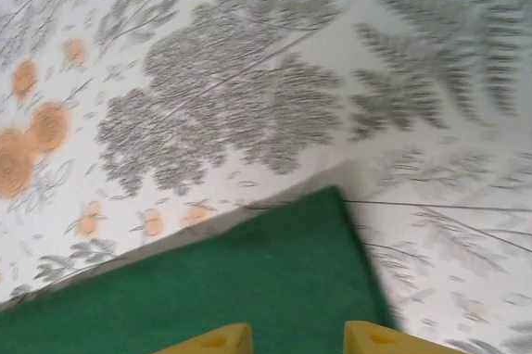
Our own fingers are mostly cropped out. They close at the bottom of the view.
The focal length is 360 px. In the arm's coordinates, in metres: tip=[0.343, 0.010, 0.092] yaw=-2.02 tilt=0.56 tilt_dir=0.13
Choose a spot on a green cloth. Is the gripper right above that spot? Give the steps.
Green cloth: pixel (289, 272)
Spot straight below the gripper: (351, 281)
Gap right in the image ≈ -0.030 m
Gap up in the image ≈ 0.003 m
Image right, in the arm's axes = (cos(yaw), sin(yaw)) = (cos(-2.02), sin(-2.02)) = (-0.434, -0.901)
Image up, in the arm's axes = (-sin(yaw), cos(yaw)) = (0.901, -0.434)
Move = gap right × image right + gap up × image up = -0.030 × (-0.434, -0.901) + 0.003 × (0.901, -0.434) = (0.016, 0.026) m
Target = tip + move = (0.343, 0.010) + (0.016, 0.026) = (0.359, 0.036) m
Distance to move = √(0.016² + 0.026²) = 0.031 m
Lined up (within 0.02 m)? 0.031 ≥ 0.02, so no
